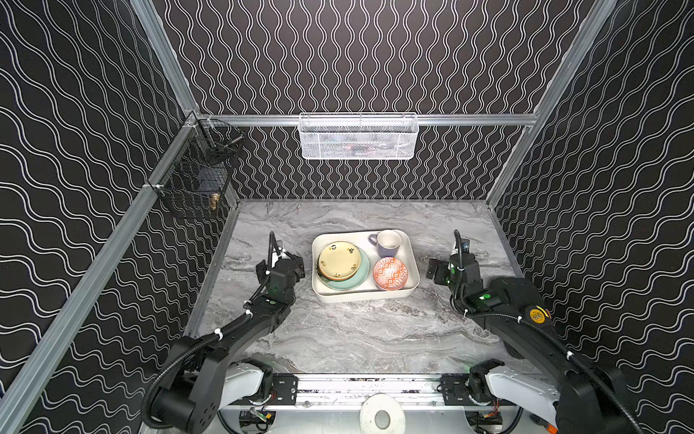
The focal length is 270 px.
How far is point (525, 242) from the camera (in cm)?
102.6
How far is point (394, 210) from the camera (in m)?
1.195
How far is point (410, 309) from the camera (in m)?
0.913
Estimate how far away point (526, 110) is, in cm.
94.1
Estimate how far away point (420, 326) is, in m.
0.876
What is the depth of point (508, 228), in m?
1.143
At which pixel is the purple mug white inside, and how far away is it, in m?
(388, 242), 1.051 m
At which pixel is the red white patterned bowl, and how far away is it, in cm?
(390, 273), 94.8 cm
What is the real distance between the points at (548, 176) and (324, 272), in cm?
82.3
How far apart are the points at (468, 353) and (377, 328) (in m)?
0.283
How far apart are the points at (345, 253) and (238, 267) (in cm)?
40.3
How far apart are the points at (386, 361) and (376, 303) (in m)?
0.184
